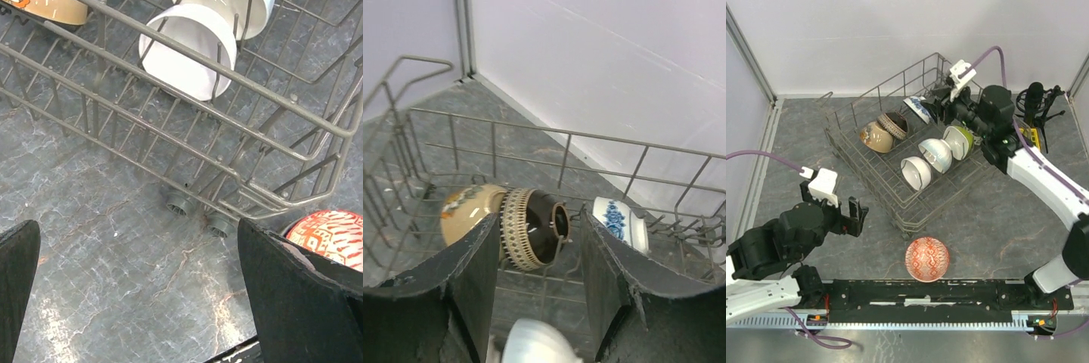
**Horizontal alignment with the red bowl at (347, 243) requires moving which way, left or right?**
right

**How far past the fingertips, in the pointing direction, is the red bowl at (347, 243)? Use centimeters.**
8.0

